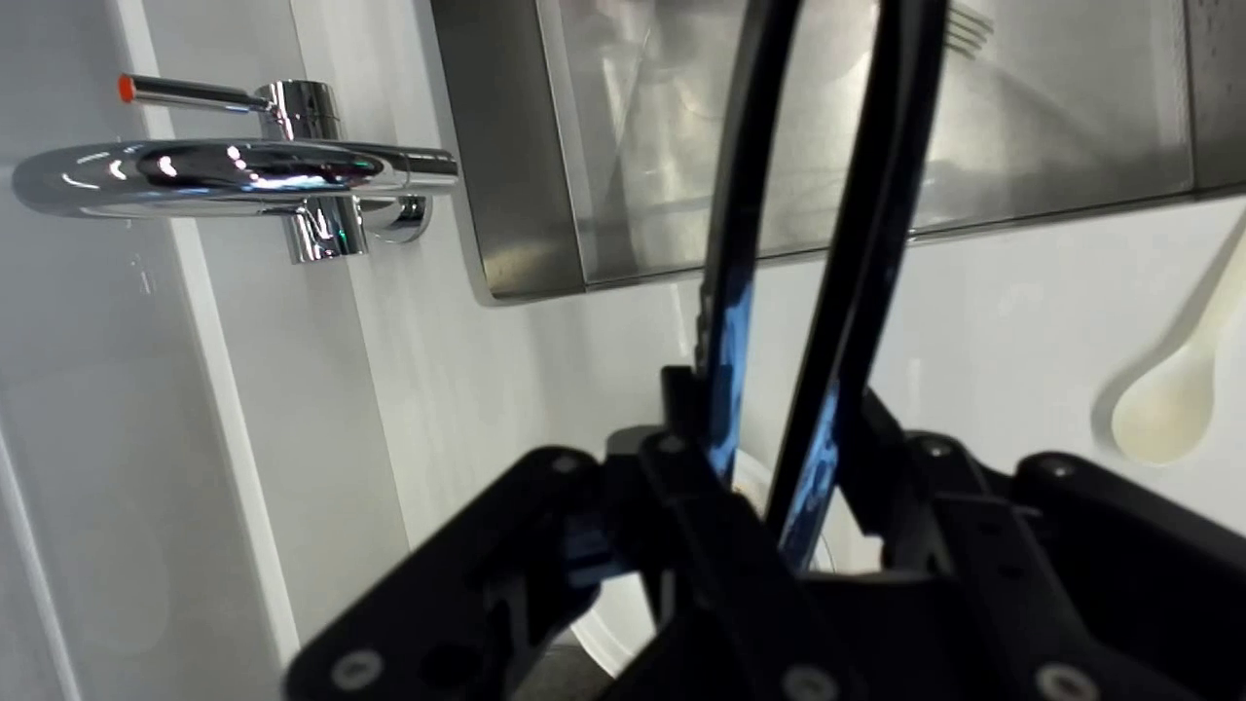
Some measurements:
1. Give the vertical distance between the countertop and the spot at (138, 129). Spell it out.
eleven centimetres
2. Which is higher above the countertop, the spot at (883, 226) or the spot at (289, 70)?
the spot at (883, 226)
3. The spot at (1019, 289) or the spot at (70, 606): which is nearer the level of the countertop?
the spot at (1019, 289)
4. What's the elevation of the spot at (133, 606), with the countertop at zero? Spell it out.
seventeen centimetres
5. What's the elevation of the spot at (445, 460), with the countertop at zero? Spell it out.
zero centimetres
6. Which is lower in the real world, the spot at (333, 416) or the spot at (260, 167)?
the spot at (333, 416)
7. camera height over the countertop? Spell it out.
thirty-seven centimetres
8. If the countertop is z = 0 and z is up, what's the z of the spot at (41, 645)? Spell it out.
twenty-one centimetres
